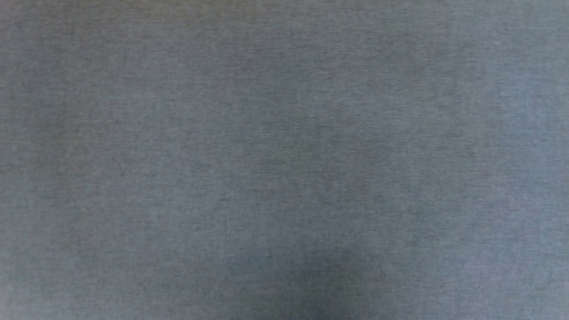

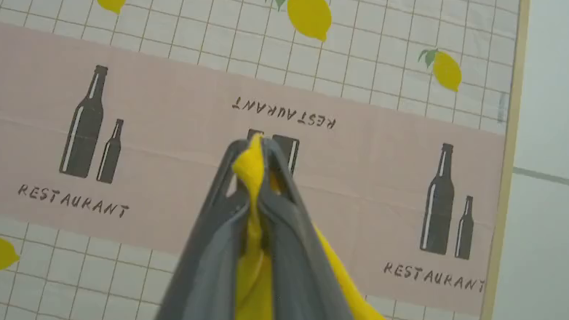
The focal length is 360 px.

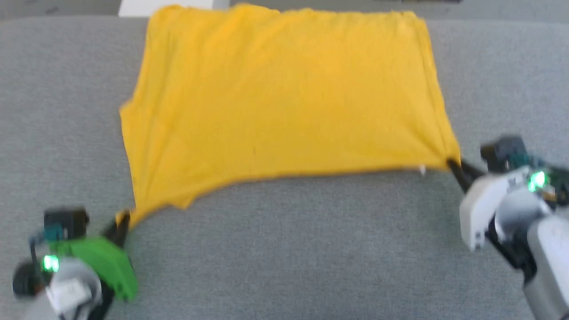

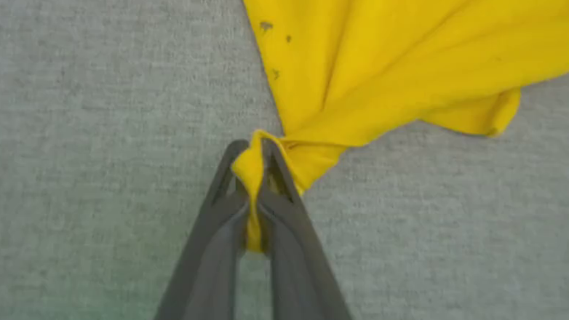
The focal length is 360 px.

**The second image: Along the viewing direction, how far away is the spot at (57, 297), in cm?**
52.4

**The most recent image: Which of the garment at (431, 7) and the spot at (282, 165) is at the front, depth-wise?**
spot at (282, 165)

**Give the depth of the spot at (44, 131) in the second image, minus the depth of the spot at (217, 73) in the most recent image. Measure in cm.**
41.4

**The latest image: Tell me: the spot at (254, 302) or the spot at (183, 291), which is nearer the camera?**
spot at (183, 291)

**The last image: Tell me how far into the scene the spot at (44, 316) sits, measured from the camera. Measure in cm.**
9.3

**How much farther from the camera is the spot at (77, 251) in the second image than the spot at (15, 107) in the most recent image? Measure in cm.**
42.9

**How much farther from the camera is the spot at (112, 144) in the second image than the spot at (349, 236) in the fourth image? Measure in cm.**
43.2

